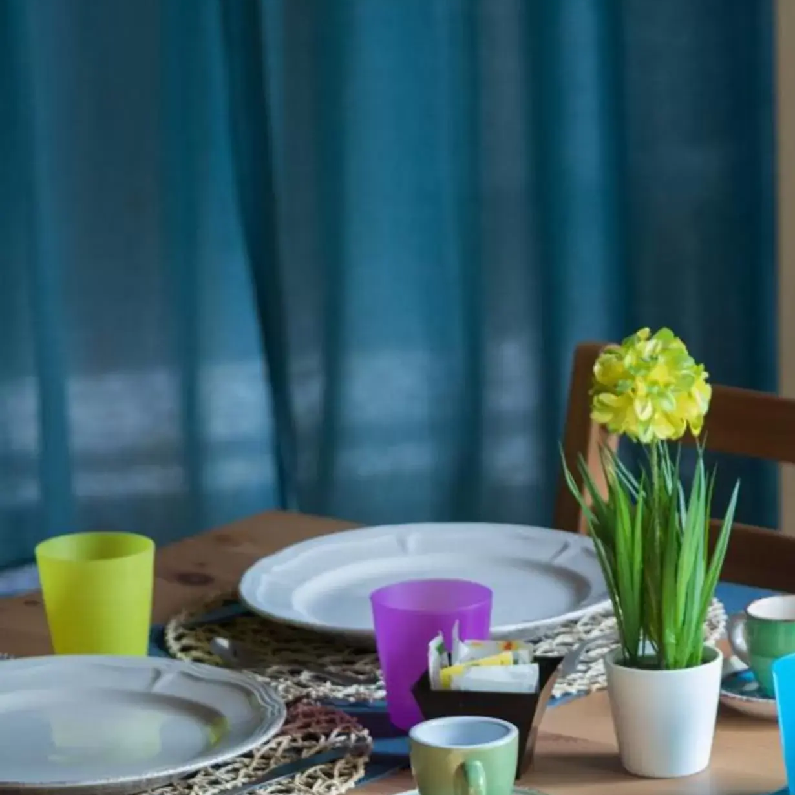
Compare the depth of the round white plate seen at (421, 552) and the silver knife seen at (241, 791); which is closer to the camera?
the silver knife

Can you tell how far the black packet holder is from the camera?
roughly 230 cm

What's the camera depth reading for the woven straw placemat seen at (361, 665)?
roughly 257 cm

